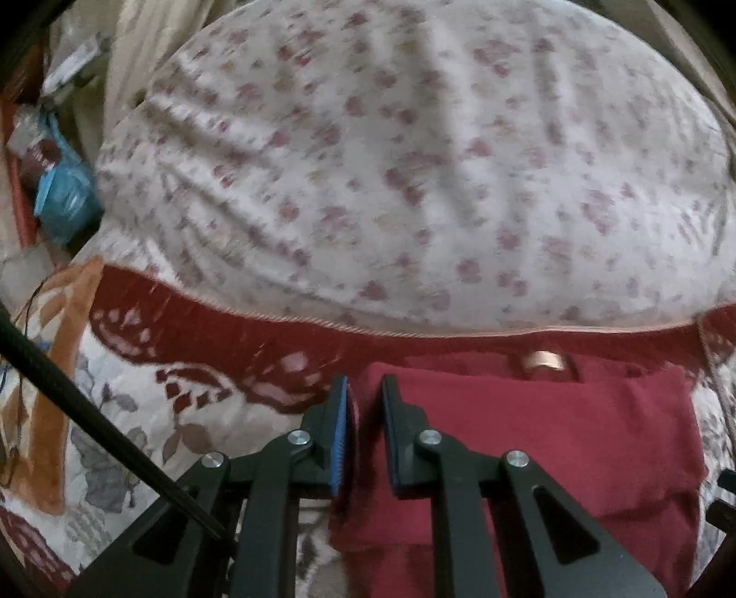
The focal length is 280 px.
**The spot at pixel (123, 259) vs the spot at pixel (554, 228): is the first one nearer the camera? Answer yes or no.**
No.

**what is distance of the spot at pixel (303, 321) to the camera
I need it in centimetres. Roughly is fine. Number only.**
36

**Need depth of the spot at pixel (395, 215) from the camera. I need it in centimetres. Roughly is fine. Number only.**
31

